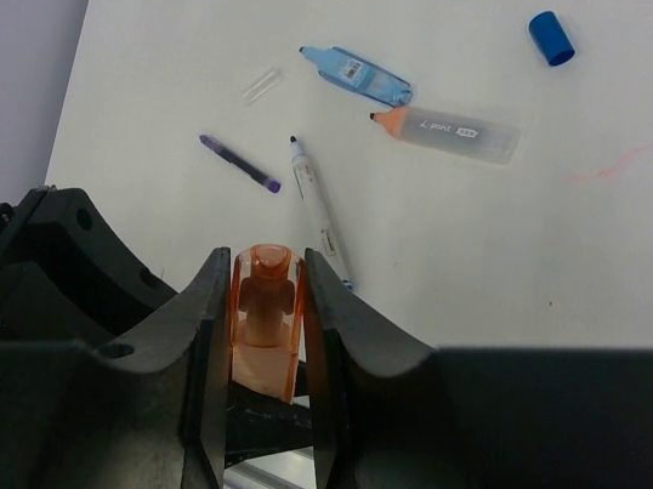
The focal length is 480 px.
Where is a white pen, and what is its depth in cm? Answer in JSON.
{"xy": [316, 209], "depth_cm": 35.5}
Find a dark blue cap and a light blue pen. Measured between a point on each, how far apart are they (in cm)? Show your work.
Dark blue cap: pixel (551, 38), depth: about 28.1 cm
Light blue pen: pixel (357, 77), depth: about 35.8 cm
Difference in the image plane: about 10.3 cm
Depth difference = 35.8 - 28.1 = 7.7 cm
Straight-line distance = sqrt(difference in the image plane^2 + depth difference^2) = sqrt(10.3^2 + 7.7^2) = 12.9 cm
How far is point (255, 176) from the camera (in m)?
0.404
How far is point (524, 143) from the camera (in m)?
0.287
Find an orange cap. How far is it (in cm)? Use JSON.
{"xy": [267, 325], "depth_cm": 14.7}
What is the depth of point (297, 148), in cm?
38.3
